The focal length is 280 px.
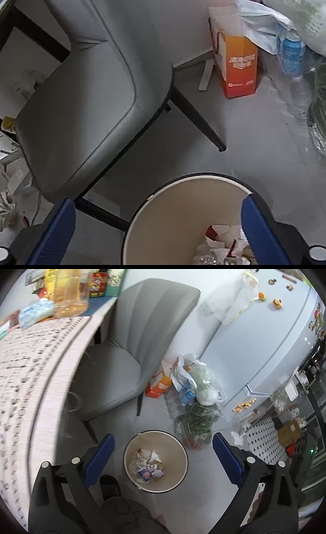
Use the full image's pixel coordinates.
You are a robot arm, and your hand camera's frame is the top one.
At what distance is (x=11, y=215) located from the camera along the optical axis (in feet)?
4.012

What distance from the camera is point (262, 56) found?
867 millimetres

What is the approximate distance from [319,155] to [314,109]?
0.539 feet

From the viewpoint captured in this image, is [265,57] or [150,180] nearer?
[265,57]

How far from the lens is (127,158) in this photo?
3.540 ft

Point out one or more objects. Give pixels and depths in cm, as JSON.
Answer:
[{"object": "orange carton", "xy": [237, 64], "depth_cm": 86.2}]

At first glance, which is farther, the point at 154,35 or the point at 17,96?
the point at 17,96

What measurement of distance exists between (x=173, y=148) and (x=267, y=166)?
13.57 inches

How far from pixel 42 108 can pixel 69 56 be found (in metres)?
0.203

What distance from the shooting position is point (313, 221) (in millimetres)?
670

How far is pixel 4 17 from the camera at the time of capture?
0.510 metres

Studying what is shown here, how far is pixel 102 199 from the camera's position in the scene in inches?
41.08

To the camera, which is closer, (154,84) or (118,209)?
(154,84)

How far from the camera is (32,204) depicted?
1.230 metres

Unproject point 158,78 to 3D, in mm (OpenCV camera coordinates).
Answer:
(-10, -112, 579)

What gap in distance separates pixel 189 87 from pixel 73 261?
82.5 cm

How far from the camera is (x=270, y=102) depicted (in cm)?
93.1

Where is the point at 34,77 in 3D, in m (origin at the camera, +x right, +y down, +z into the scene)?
(-0.531, -0.224, 1.066)
